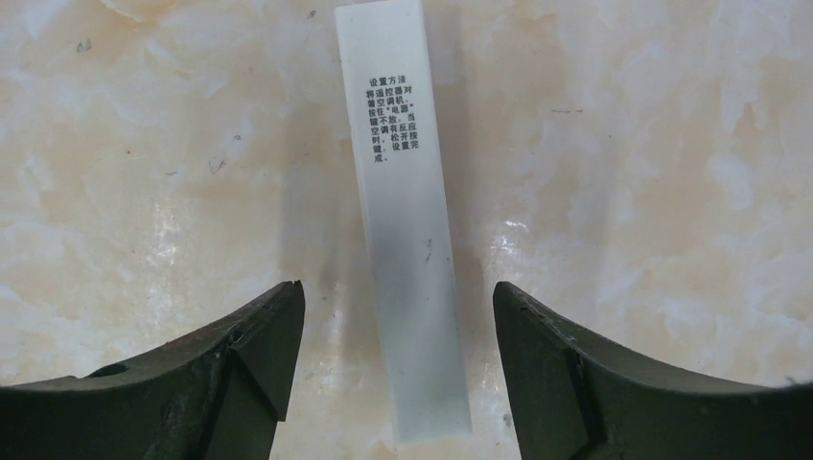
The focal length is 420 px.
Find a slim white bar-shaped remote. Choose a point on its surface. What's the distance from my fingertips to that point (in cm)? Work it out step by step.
Where the fingertips would meet: at (395, 290), depth ≈ 14.9 cm
Slim white bar-shaped remote: at (380, 28), depth ≈ 13.3 cm
Forward = object depth - fingertip depth = 13.3 - 14.9 = -1.6 cm
Right of the fingertips ≈ -0.5 cm
Down from the fingertips ≈ -8.6 cm
Distance = √(forward² + right² + down²) = √((-1.6)² + (-0.5)² + (-8.6)²) = 8.8 cm
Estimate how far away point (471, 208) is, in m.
0.165
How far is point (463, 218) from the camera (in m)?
0.165
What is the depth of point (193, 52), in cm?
15.6
